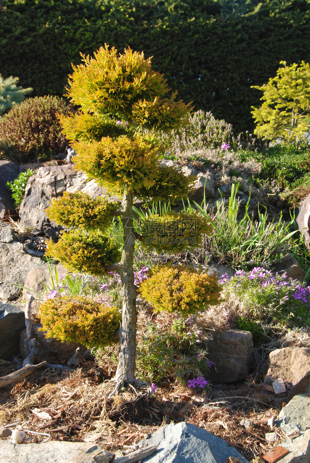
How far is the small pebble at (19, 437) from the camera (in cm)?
225.2
